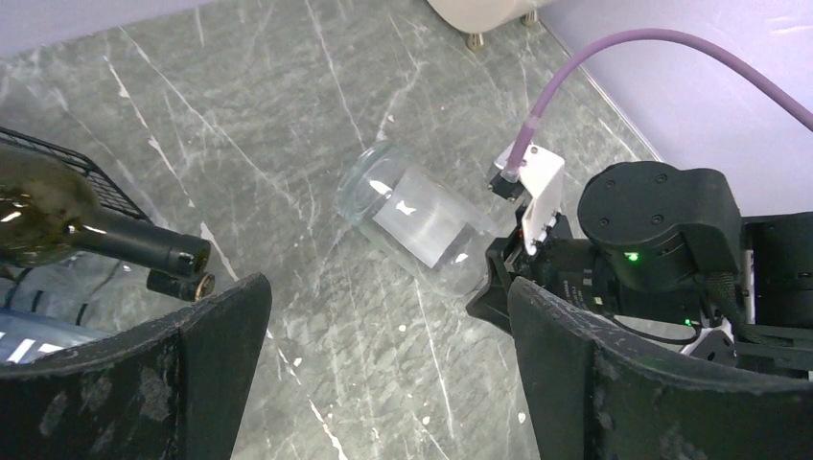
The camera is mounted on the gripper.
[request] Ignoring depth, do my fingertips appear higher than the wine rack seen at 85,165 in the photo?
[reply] No
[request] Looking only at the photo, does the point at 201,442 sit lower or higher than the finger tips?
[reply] Lower
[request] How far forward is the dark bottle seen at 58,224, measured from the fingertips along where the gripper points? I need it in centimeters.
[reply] Around 8.1 centimeters
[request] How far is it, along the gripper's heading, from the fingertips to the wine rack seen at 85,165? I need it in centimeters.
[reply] Around 13.9 centimeters
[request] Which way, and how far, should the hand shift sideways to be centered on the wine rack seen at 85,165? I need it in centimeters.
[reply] 22.4 centimeters to the left
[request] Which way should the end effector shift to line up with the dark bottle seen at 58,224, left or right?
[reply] Left
